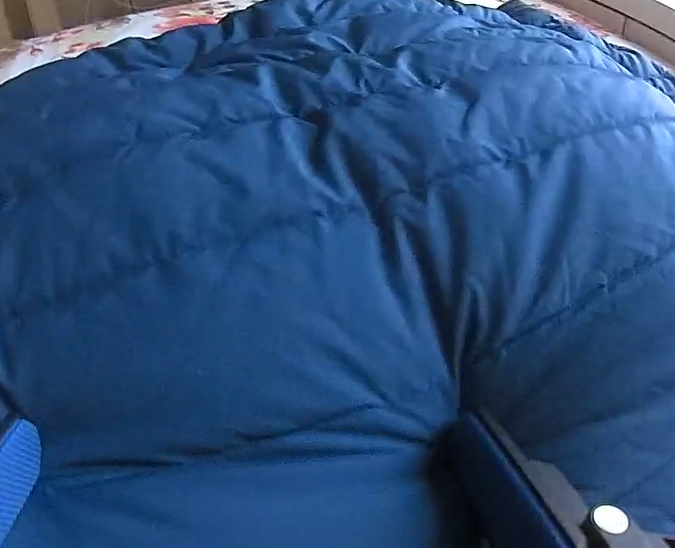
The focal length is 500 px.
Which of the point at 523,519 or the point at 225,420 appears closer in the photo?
the point at 523,519

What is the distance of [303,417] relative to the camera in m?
0.107

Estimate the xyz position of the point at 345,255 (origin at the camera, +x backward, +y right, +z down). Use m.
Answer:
(-0.128, 0.002, -0.005)

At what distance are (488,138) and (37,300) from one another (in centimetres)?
14.3

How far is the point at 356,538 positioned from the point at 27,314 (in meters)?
0.098

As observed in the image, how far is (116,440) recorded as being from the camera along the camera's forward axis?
100mm

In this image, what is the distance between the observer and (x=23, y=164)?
0.143m

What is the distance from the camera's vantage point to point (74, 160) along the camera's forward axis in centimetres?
14.3

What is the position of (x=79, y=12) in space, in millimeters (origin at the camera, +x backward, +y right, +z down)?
(-954, -589, -641)

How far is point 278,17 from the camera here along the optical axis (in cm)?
23.5

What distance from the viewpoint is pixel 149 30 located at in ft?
1.357

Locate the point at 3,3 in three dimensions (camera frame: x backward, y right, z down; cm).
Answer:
(-83.4, -74.0, -64.9)

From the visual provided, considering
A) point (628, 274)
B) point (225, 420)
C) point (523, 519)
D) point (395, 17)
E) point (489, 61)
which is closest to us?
point (523, 519)

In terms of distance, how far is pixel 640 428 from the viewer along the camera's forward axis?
4.17 inches

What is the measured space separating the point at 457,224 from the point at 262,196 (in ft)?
0.179

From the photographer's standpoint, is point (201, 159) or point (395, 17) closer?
point (201, 159)

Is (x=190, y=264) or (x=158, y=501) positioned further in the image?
(x=190, y=264)

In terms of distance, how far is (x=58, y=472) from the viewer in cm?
9.6

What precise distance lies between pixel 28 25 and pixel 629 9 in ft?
3.941

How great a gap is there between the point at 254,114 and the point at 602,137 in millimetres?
128

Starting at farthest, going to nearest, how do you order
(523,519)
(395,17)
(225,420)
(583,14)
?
(583,14), (395,17), (225,420), (523,519)

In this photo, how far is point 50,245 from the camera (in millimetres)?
122

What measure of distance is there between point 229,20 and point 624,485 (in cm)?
26.6
